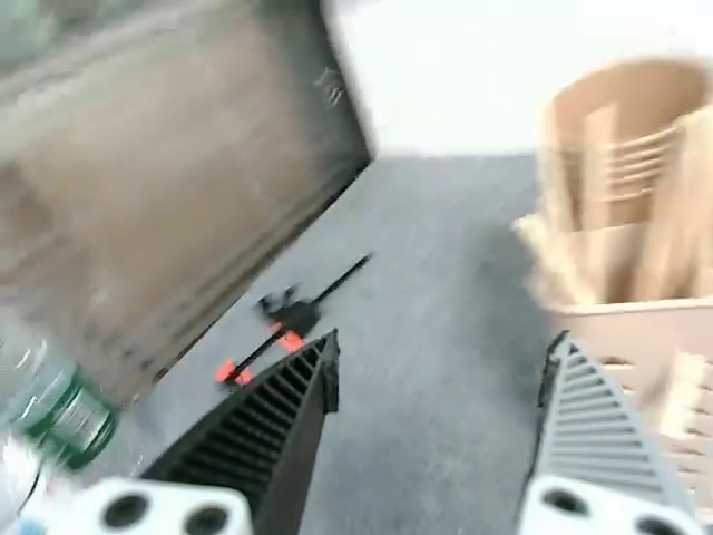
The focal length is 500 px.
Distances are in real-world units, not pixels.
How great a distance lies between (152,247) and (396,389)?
346mm

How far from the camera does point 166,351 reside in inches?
22.43

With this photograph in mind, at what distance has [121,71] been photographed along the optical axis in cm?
53.0

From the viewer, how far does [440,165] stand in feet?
2.14

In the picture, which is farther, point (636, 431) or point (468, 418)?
point (468, 418)

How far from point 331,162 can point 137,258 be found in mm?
297

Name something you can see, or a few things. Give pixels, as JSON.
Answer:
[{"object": "basket", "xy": [624, 323]}]

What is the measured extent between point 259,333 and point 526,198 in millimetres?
308

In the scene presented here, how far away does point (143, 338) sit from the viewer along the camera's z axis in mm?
560

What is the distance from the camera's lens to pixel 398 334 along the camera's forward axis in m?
0.43

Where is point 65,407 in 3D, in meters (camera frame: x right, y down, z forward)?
(-0.196, 0.095, 0.341)

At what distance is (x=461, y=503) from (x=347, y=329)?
19.7 centimetres

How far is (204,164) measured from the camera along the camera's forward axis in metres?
0.60

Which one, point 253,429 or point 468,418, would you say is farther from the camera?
point 468,418

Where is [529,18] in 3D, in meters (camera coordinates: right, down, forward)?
(0.172, -0.245, 0.498)

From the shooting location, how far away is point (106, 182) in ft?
1.76

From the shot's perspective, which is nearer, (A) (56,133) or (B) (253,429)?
(B) (253,429)

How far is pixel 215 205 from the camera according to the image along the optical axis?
2.038 ft
